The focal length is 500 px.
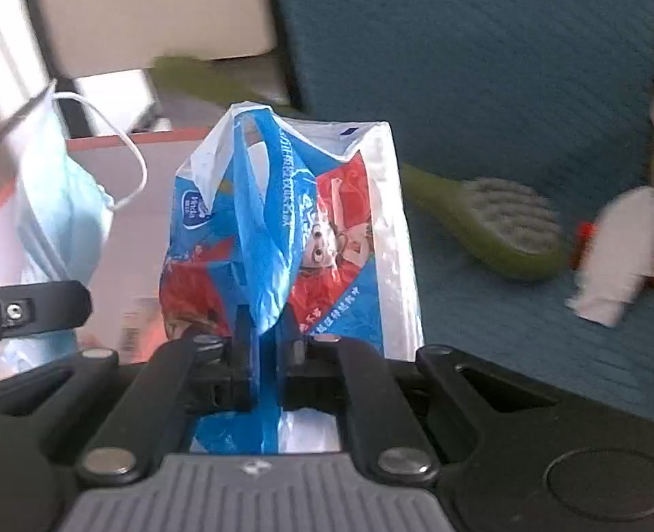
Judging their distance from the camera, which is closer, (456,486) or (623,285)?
(456,486)

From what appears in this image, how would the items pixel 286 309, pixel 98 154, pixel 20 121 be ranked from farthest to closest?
pixel 20 121 → pixel 98 154 → pixel 286 309

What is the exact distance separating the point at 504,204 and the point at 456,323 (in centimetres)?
11.1

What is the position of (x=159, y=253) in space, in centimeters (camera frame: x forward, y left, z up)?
(54.0, 18.6, 1.1)

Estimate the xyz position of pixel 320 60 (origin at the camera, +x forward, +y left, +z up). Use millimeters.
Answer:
(434, 3, 187)

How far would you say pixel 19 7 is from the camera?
1.985 feet

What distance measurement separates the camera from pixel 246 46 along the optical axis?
45.6 centimetres

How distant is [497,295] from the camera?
1.410ft

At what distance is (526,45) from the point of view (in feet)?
1.298

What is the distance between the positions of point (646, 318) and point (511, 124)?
0.222m

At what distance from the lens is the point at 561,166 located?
0.464m

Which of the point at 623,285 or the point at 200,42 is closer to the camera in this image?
the point at 623,285

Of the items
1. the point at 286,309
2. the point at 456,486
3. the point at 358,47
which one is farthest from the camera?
the point at 358,47

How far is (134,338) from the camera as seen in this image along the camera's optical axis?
0.443 m

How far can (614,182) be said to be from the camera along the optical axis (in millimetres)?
458

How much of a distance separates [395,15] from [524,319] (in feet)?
0.937

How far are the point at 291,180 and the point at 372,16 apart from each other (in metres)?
0.325

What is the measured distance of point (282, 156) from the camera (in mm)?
144

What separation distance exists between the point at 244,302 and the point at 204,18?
405mm

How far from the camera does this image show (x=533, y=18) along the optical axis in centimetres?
37.8

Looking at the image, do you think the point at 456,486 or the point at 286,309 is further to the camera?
the point at 286,309

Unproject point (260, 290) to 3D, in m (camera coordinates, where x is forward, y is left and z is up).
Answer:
(0.134, 0.018, -0.007)

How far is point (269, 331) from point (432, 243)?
1.219ft
